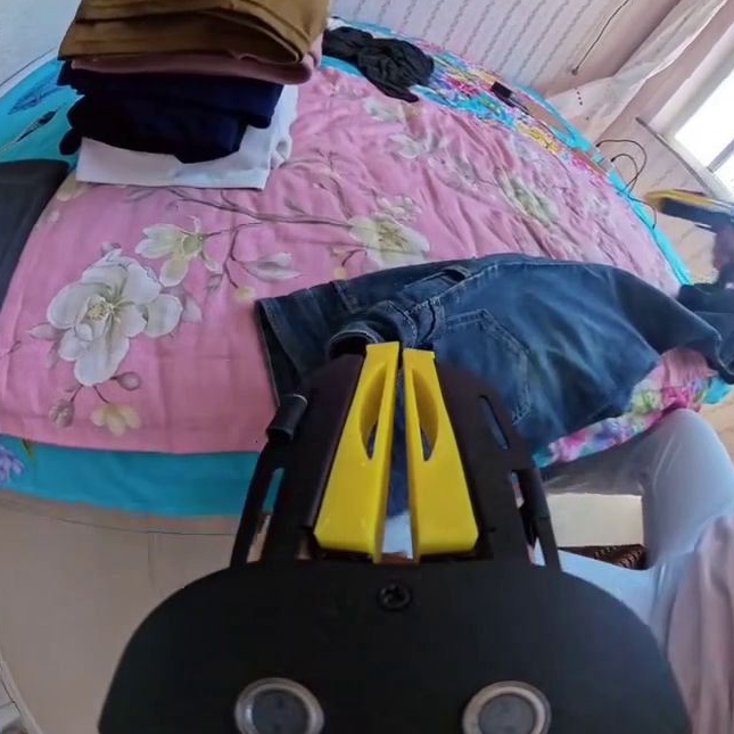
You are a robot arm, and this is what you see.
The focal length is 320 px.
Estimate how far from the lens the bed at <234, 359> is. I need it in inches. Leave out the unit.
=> 9.8
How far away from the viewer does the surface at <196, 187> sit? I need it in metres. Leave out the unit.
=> 0.294
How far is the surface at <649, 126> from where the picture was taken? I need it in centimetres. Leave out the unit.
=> 107.0
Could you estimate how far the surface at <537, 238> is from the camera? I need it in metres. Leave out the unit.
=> 0.465
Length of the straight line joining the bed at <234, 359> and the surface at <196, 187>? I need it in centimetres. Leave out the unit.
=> 20.9
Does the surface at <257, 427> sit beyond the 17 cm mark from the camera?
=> Yes
